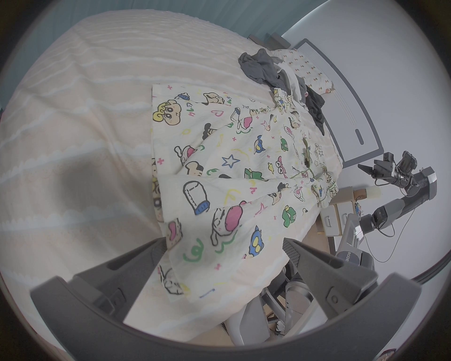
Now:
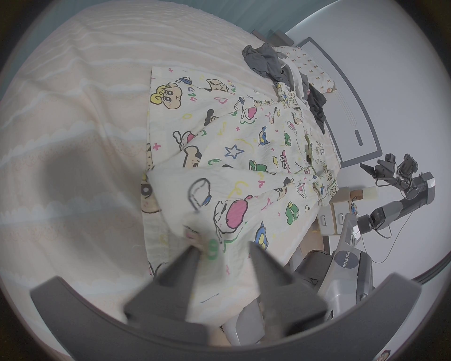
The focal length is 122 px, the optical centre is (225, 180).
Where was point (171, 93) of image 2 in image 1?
[171, 110]
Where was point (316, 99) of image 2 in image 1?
[314, 101]
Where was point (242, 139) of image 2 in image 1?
[238, 148]
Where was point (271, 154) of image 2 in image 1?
[267, 160]
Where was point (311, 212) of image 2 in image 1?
[310, 214]
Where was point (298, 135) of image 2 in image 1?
[296, 139]
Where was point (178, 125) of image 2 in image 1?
[178, 140]
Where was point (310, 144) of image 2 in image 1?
[308, 147]
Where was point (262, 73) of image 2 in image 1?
[258, 80]
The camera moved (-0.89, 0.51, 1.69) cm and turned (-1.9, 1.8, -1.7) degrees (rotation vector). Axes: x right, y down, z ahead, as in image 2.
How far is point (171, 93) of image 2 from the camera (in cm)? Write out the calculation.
In image 1: (171, 110)
Lens distortion: too large to triangulate
Estimated depth ≈ 13.5 cm
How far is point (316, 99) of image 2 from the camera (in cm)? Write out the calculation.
In image 1: (314, 101)
Lens distortion: too large to triangulate
Estimated depth ≈ 57.6 cm
